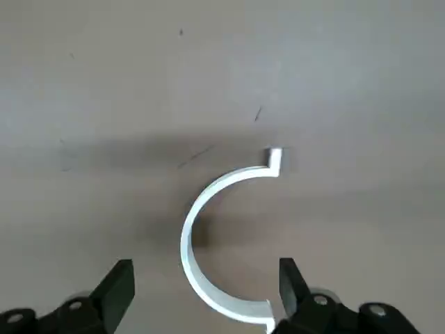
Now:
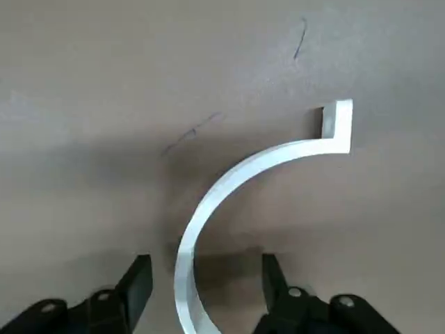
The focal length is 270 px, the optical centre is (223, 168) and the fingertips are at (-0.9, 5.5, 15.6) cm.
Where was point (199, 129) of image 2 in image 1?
[199, 155]
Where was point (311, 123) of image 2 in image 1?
[262, 157]
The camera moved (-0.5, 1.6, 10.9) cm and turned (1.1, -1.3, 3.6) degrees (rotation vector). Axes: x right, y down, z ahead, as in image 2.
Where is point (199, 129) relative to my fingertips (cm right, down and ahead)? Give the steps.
In image 1: (199, 155)
Lens distortion: small
With the camera's turn undone = (199, 155) rotated by (-1.1, 1.3, -3.6) degrees = (205, 162)
Shift in y = 162 − 129 = 33 px
Pixels from centre = 162 − 168 = -6 px
Depth = (focal length × move down − pixels from centre × move ahead) ÷ shift = (270 × 1.6 − (-6) × 10.9) ÷ 33 = (432 − (-65.4)) ÷ 33 = 497.4 ÷ 33 = 15.1 cm
Right of the camera = (x − centre x) × depth ÷ focal length = (199 − 223) × 15.1 ÷ 270 = -1.3 cm
Down from the camera = (y − centre y) × depth ÷ focal length = (129 − 168) × 15.1 ÷ 270 = -2.2 cm
From the fingertips = (right, down, depth) − fingertips = (-1.3, -2.2, 15.1) − (-0.9, 5.5, 15.6) = (-0.4, -7.7, -0.5) cm
Would the fingertips close on that exact spot? no
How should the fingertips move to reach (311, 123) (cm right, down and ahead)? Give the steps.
In image 1: (262, 157)
Lens distortion: small
With the camera's turn undone = (262, 157) rotated by (-1.1, 1.3, -3.6) degrees = (268, 160)
Shift in x = 268 − 311 = -43 px
Pixels from centre = 268 − 223 = 45 px
Depth = (focal length × move right − pixels from centre × move ahead) ÷ shift = (270 × (-0.5) − 45 × 10.9) ÷ (-43) = (-135 − 490.5) ÷ (-43) = -625.5 ÷ (-43) = 14.5 cm
Right of the camera = (x − centre x) × depth ÷ focal length = (311 − 223) × 14.5 ÷ 270 = 4.7 cm
Down from the camera = (y − centre y) × depth ÷ focal length = (123 − 168) × 14.5 ÷ 270 = -2.4 cm
From the fingertips = (right, down, depth) − fingertips = (4.7, -2.4, 14.5) − (-0.9, 5.5, 15.6) = (5.6, -7.9, -1.1) cm
Would the fingertips close on that exact spot? no
